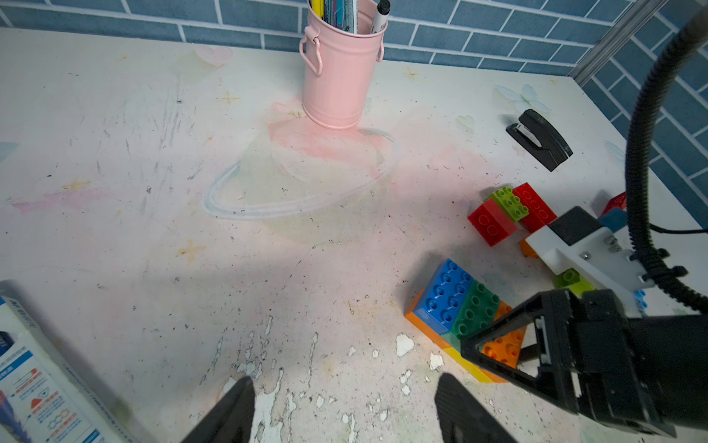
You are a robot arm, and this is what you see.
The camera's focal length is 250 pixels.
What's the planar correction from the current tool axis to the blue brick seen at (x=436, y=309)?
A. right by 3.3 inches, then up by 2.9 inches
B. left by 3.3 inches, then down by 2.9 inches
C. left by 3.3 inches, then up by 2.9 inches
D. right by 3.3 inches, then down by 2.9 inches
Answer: D. right by 3.3 inches, then down by 2.9 inches
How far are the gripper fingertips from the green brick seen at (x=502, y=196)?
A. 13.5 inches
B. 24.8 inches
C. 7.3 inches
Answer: A. 13.5 inches
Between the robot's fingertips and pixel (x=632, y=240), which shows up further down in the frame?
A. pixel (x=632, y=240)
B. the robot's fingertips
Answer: B. the robot's fingertips
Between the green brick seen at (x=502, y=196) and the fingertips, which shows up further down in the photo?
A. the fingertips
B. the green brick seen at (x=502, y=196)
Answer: A. the fingertips
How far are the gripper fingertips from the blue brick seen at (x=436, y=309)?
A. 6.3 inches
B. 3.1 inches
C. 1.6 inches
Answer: A. 6.3 inches
